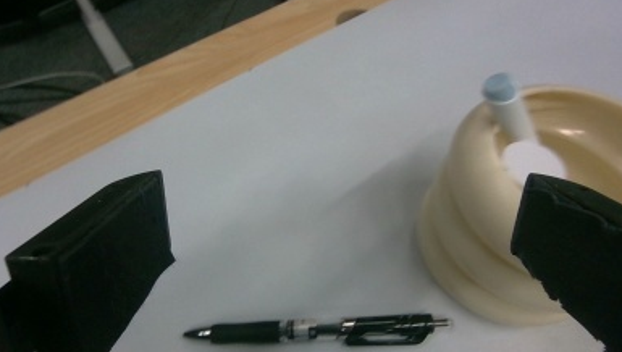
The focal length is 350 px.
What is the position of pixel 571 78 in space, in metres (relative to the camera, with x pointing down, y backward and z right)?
(-0.088, -0.315, 0.235)

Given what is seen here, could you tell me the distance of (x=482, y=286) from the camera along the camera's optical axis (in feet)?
0.60

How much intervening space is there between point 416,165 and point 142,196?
22.1cm

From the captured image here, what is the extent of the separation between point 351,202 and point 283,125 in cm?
8.8

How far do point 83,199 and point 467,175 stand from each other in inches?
9.97

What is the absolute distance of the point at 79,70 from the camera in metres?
1.29

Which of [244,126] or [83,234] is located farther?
[244,126]

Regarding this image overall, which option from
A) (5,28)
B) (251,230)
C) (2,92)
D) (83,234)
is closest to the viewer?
(83,234)

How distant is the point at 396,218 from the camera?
240mm

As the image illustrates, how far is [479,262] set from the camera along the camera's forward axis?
0.554ft

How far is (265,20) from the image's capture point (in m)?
0.40

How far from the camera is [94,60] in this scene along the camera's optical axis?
131.5 cm

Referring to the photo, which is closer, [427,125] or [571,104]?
[571,104]

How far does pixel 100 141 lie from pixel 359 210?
0.23 meters

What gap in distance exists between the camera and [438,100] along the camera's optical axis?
0.30 metres

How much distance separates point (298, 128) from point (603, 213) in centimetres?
23.2

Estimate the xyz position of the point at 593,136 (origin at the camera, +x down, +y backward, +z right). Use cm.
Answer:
(-2.0, -17.9, 14.5)

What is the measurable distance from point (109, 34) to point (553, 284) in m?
1.63

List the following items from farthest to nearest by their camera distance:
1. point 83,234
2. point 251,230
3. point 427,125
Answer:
point 427,125
point 251,230
point 83,234

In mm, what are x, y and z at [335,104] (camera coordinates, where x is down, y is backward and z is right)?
(-61, -299, 21)

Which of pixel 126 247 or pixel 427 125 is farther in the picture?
pixel 427 125

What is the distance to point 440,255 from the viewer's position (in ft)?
0.65

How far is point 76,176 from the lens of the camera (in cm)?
26.1
